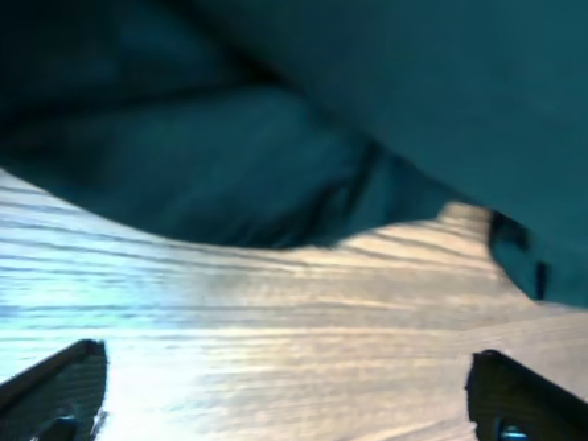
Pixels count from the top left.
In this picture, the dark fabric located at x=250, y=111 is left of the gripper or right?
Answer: left
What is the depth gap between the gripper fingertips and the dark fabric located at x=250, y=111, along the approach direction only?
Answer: approx. 2.8 in
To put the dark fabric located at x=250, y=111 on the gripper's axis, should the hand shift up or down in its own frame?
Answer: up
